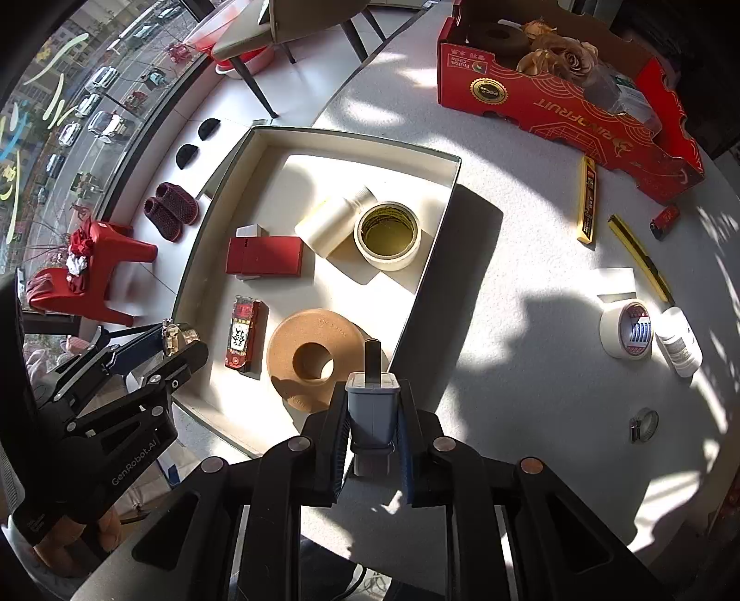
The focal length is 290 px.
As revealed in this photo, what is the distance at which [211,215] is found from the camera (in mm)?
231

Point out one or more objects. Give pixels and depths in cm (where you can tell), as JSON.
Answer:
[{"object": "white plug adapter", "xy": [373, 407], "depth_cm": 9.9}, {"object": "white bottle", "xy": [680, 341]}, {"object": "white table", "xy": [509, 323], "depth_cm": 21.4}, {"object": "lighter", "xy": [665, 221]}, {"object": "red carton", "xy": [569, 101]}, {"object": "tape roll", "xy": [627, 334]}]

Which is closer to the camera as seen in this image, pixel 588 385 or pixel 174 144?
pixel 588 385

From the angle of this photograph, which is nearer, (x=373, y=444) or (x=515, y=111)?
(x=373, y=444)

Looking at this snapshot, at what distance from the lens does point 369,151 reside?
0.737ft

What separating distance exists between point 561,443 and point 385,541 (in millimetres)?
194

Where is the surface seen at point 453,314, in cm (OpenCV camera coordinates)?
(6.4, -0.1, 22.3)

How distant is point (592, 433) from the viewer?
0.632ft

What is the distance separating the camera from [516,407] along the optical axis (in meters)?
0.21

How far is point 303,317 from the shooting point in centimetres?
21.8

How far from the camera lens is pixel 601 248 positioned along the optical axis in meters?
0.20

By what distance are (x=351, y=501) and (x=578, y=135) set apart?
415 millimetres

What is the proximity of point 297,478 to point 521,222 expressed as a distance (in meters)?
0.25

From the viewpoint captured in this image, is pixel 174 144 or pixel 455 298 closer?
pixel 455 298

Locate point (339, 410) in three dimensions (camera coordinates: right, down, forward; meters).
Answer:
(-0.012, 0.033, 0.096)

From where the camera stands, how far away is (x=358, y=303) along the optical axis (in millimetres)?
230

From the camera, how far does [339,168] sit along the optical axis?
239 millimetres

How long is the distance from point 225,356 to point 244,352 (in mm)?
35
